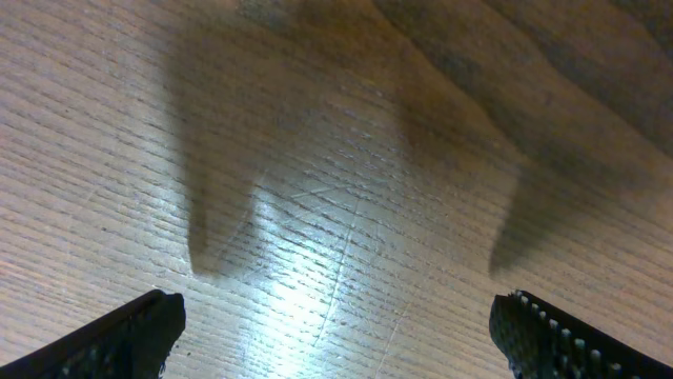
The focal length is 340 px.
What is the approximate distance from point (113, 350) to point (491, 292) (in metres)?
0.105

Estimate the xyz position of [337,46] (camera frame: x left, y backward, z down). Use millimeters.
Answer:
(0, -81, -34)

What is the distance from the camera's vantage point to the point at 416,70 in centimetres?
8.3

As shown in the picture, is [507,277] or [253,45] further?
[507,277]

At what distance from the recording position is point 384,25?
0.260 ft

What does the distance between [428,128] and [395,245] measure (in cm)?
3.6

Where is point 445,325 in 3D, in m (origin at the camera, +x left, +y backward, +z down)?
(-0.036, -0.116, 0.046)

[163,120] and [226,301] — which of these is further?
[226,301]

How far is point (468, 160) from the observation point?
92mm

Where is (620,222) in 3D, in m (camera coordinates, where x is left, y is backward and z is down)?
(-0.082, -0.099, 0.009)

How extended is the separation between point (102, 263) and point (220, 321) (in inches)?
1.66

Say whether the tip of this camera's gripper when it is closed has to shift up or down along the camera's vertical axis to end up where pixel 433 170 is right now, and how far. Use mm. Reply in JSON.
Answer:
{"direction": "up", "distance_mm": 39}

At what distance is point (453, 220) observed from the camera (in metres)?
0.100

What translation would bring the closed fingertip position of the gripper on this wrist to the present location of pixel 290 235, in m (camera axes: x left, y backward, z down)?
(0.014, -0.008, -0.020)

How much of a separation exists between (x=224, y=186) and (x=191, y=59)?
0.112 feet

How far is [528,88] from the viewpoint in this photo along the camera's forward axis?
8.4cm

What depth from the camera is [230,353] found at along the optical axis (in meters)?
0.124

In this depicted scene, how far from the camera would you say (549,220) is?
3.90 inches

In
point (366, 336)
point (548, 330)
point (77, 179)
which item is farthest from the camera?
point (366, 336)

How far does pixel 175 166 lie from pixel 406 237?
69 millimetres

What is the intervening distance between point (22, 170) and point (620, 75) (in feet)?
0.528

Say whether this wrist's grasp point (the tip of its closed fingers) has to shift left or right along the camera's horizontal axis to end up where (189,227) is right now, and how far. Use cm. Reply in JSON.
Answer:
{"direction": "left", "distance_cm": 4.4}

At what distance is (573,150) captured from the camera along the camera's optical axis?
90 mm

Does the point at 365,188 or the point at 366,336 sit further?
the point at 366,336

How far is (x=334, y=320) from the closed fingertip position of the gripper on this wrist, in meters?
0.024

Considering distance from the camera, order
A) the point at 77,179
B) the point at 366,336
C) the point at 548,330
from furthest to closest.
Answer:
the point at 366,336 → the point at 77,179 → the point at 548,330

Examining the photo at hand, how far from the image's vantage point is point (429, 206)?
98mm
